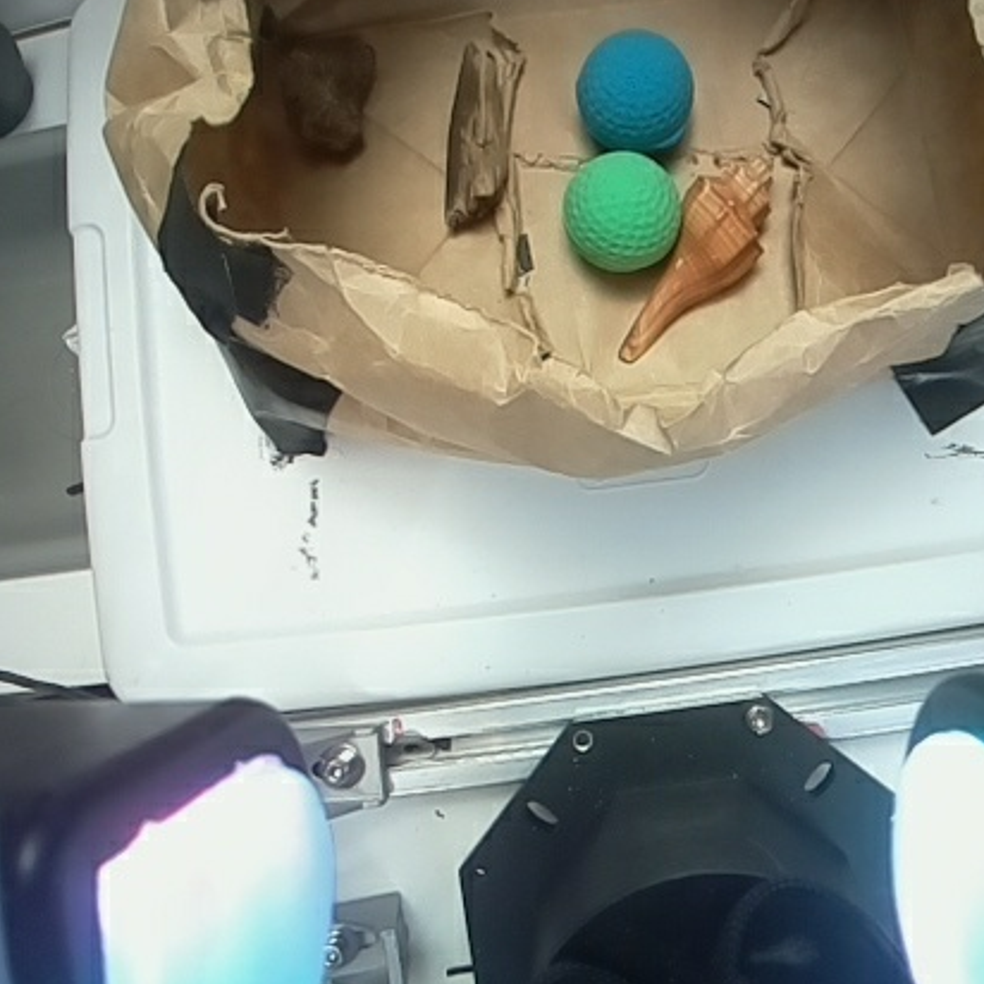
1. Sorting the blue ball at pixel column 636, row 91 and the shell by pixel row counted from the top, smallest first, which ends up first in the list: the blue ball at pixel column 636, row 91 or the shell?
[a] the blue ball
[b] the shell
a
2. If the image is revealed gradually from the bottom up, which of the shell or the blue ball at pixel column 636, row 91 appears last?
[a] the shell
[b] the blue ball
b
